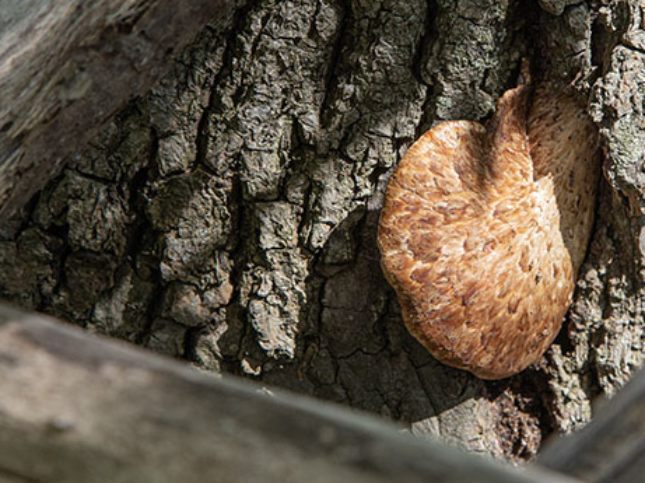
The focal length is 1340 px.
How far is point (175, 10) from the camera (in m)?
0.598
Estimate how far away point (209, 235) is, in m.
0.677
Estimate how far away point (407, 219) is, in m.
0.639
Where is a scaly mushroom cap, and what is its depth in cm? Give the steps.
Position in the image: (493, 228)
Edge pixels: (448, 363), (540, 88)
Span in the image = √((540 − 448)² + (363 − 88)²) = 290 px
Actual span ≈ 14.0 cm
Depth = focal length × actual span / span in the image = 1340 × 14.0 / 290 = 64.7 cm
